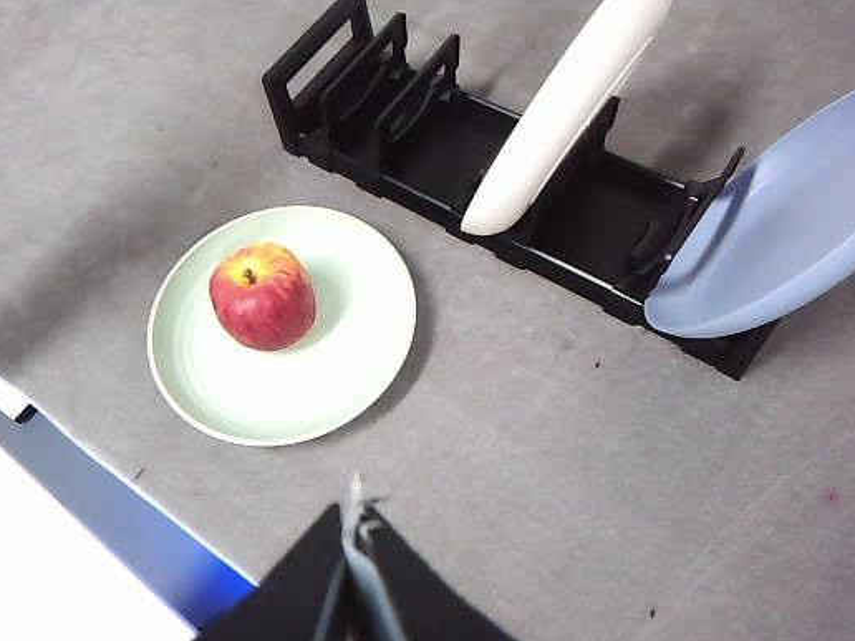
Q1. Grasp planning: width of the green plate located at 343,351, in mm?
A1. 197 mm

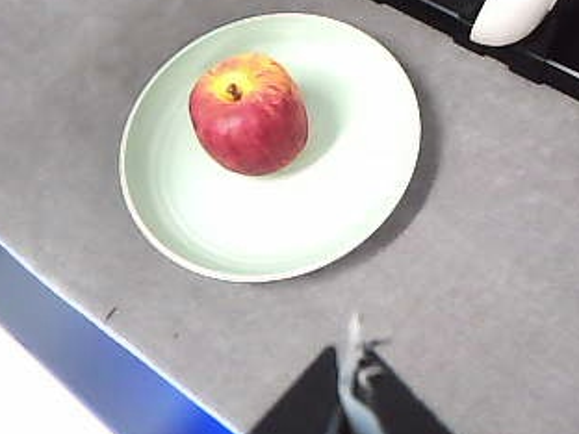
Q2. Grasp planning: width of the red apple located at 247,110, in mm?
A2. 69 mm

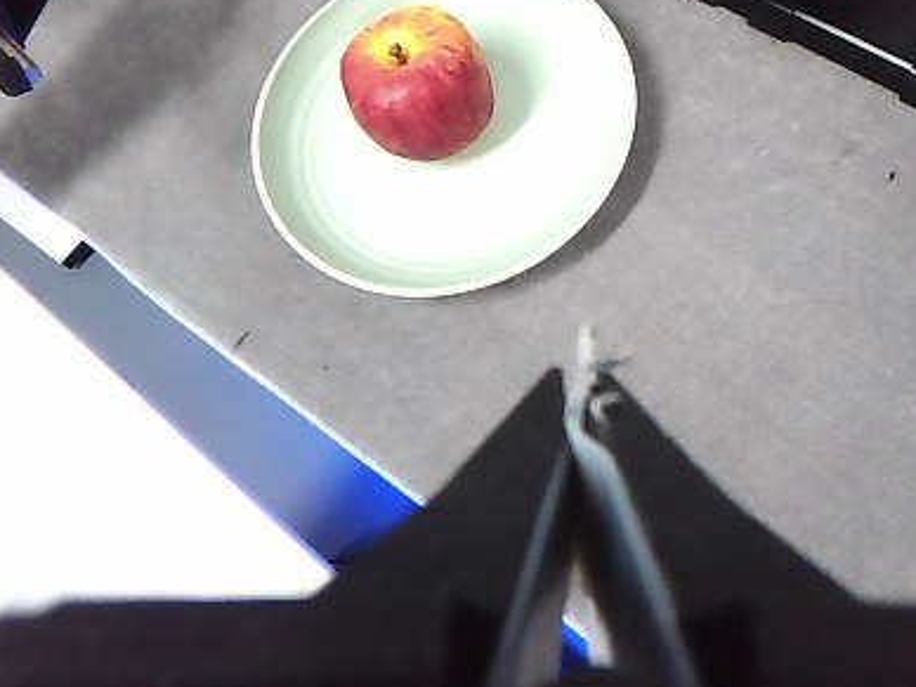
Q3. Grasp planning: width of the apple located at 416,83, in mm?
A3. 68 mm

